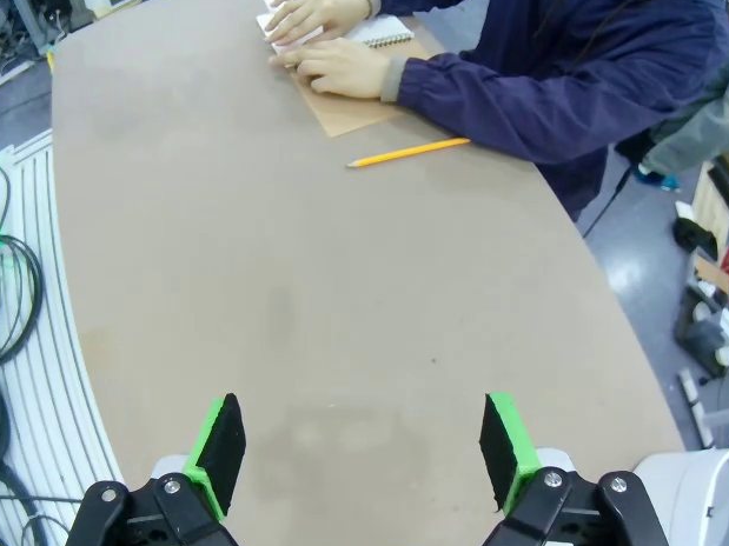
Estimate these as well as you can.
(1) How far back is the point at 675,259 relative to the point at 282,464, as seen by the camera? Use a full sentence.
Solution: The point at 675,259 is more remote from the camera than the point at 282,464 by 119.9 cm.
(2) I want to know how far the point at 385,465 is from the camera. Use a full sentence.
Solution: The point at 385,465 lies at roughly 38.1 cm from the camera.
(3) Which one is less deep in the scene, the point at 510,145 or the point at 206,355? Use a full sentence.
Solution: Of the point at 510,145 and the point at 206,355, the lower depth value goes to the point at 206,355.
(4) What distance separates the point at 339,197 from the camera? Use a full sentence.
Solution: The point at 339,197 has a depth from the camera of 47.8 cm.
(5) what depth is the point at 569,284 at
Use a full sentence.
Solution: The photo places the point at 569,284 at a depth of 47.1 cm.
